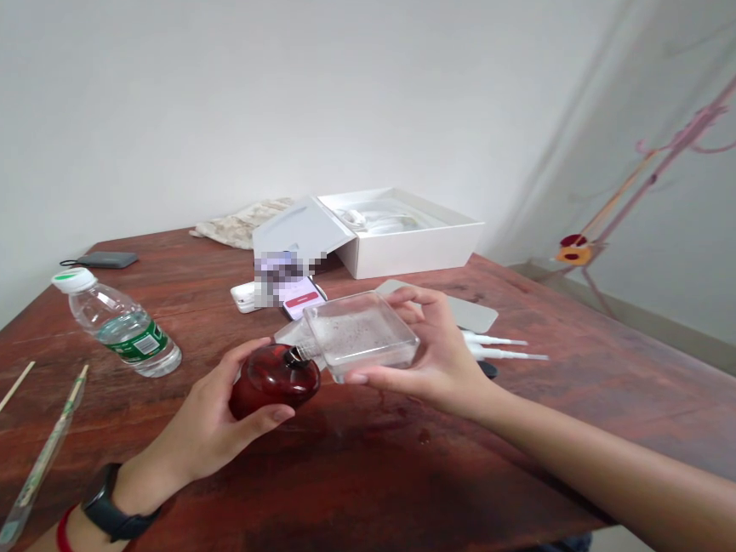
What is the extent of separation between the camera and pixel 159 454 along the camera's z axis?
17.4 centimetres

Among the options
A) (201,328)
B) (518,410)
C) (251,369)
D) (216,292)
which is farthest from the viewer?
(216,292)

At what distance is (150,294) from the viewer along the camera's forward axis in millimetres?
444

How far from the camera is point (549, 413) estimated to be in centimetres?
26.1

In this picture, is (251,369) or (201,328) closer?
(251,369)

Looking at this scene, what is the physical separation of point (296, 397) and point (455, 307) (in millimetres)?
297

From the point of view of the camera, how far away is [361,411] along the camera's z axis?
0.314 m

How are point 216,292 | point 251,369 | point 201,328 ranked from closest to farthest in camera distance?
point 251,369 → point 201,328 → point 216,292

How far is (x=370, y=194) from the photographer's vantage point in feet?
2.438

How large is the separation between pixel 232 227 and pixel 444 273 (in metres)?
0.538

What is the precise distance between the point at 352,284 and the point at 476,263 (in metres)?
0.255

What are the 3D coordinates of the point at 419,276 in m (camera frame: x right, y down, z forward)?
(0.090, 0.001, 0.567)

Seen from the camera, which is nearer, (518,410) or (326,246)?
(518,410)

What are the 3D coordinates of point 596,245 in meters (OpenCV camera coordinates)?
(0.792, -0.151, 1.318)

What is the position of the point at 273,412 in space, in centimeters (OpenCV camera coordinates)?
(-7.0, 14.2, 19.6)

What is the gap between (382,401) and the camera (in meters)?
0.328

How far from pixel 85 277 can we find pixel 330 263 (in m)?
0.429

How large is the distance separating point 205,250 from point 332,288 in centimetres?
39.7

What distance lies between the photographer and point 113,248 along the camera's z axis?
2.025 feet

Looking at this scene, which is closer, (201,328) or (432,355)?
(432,355)

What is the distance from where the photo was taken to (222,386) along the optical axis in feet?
0.679

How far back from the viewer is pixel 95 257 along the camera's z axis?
1.704 feet

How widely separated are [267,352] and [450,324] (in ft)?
0.505
